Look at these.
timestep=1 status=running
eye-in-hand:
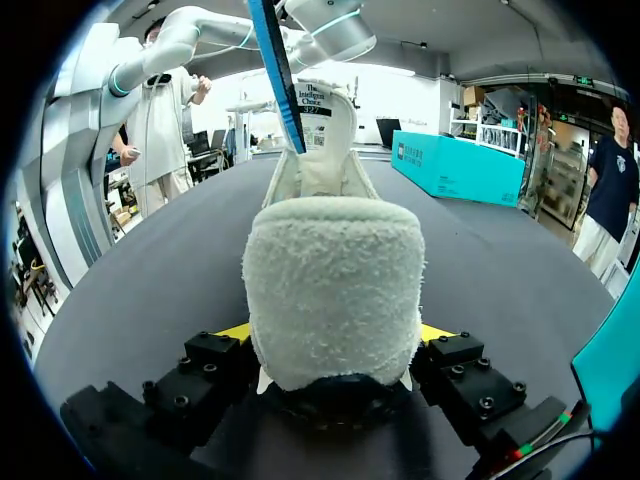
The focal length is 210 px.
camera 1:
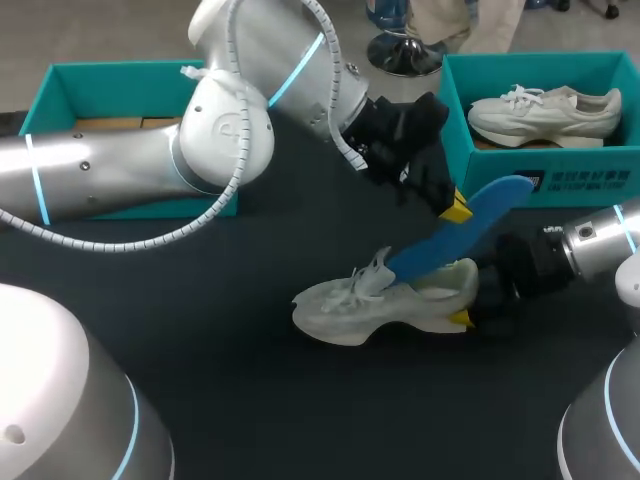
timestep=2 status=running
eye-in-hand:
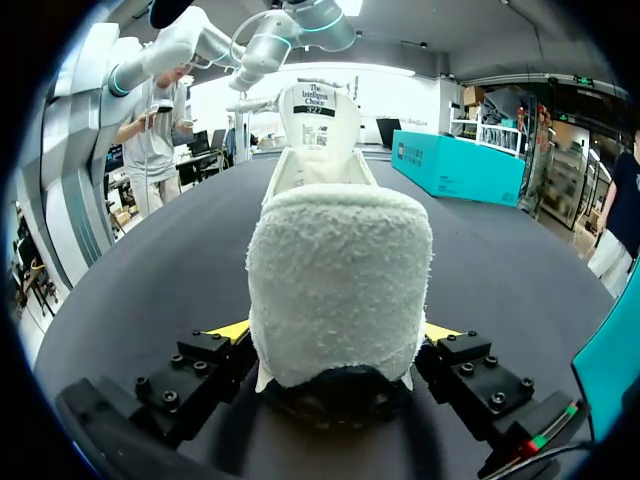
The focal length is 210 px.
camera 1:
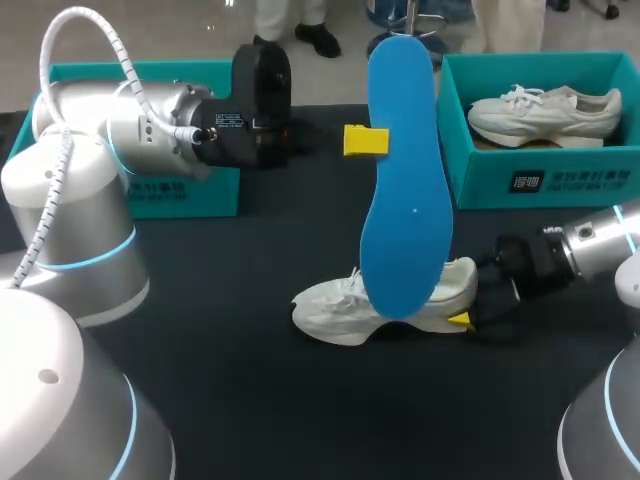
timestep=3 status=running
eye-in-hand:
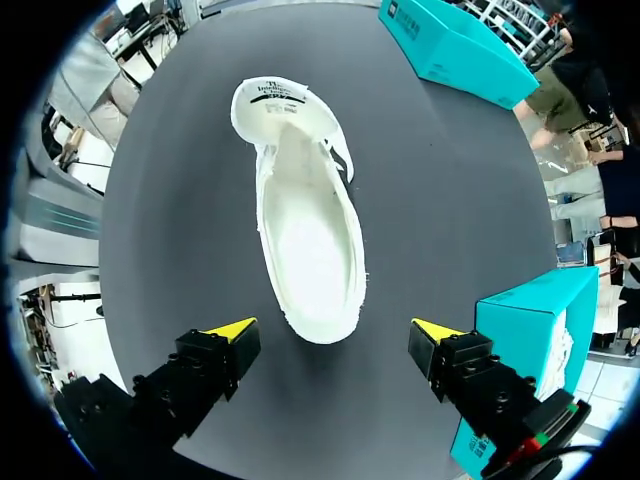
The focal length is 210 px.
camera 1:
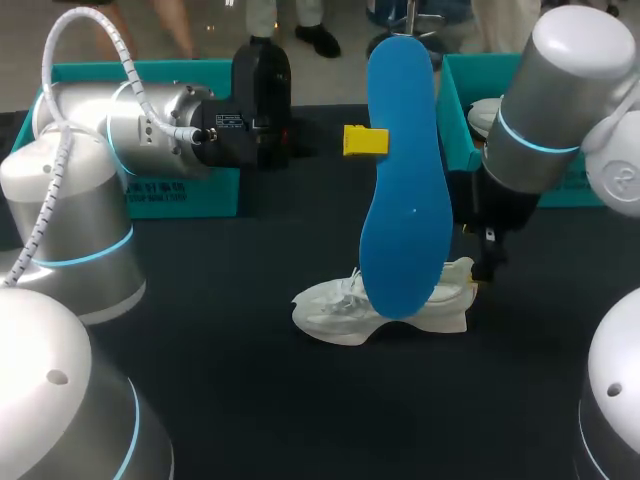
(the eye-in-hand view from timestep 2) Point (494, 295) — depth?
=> ~7 inches.
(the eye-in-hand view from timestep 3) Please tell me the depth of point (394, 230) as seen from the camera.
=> ~10 inches.
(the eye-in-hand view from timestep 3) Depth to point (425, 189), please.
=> ~10 inches.
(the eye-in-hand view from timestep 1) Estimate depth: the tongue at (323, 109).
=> ~5 inches.
